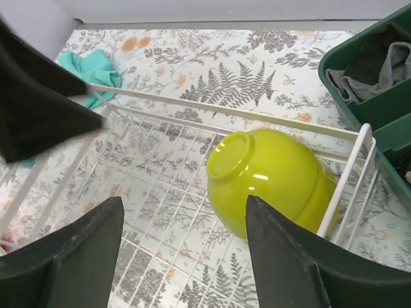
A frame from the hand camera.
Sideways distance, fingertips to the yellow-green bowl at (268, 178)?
Right 69mm
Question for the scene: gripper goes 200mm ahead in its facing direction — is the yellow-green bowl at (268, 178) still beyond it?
No
